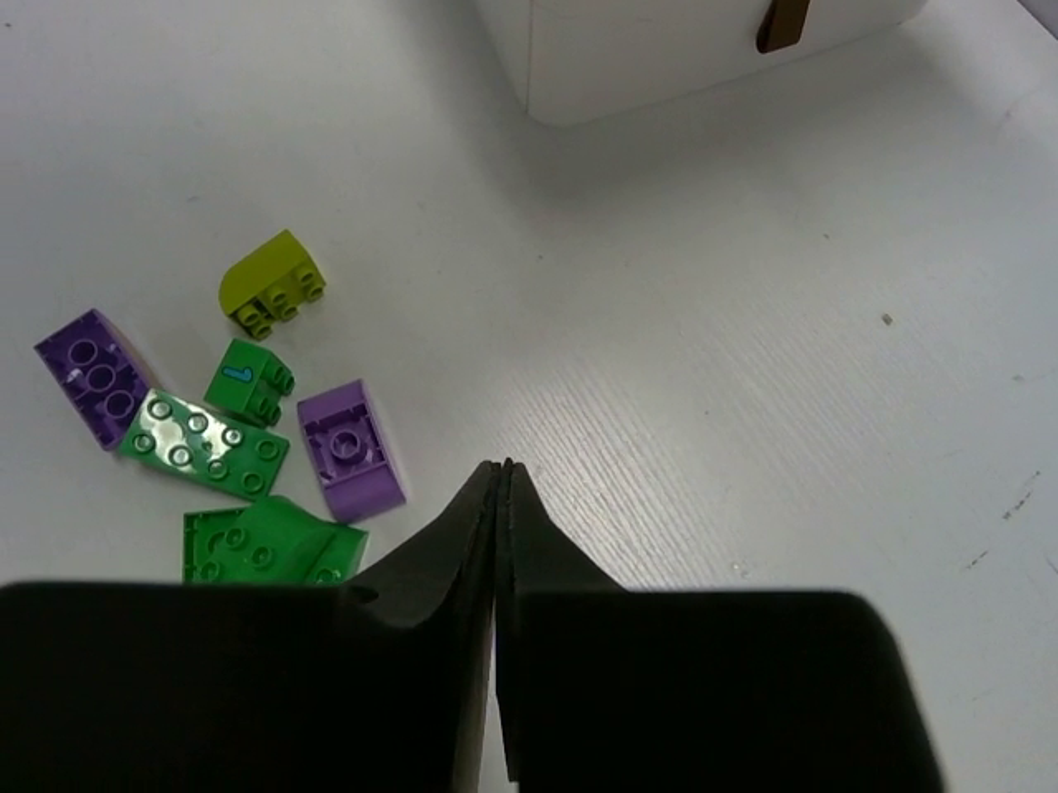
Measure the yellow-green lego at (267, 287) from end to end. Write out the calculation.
Actual size ≈ 4.6 cm
Opposite edges: (228, 316), (310, 257)
Size in the image = sqrt((310 - 228)^2 + (316 - 257)^2) = 101 px
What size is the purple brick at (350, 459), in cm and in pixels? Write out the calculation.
Actual size ≈ 6.1 cm
Opposite edges: (326, 391), (371, 515)
Size in the image = sqrt((371 - 326)^2 + (515 - 391)^2) = 132 px
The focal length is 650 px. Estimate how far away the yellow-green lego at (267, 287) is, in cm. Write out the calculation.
Distance from the camera = focal length * actual size / size in the image = 650 * 4.6 / 101 = 29.6 cm
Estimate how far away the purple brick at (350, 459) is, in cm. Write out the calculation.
Distance from the camera = focal length * actual size / size in the image = 650 * 6.1 / 132 = 30.0 cm
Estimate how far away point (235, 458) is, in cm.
29.0
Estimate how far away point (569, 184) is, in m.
0.355
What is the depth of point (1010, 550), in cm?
31.2
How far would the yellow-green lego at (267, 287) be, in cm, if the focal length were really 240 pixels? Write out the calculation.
Distance from the camera = focal length * actual size / size in the image = 240 * 4.6 / 101 = 10.9 cm
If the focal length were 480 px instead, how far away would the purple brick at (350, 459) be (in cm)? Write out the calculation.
Distance from the camera = focal length * actual size / size in the image = 480 * 6.1 / 132 = 22.2 cm
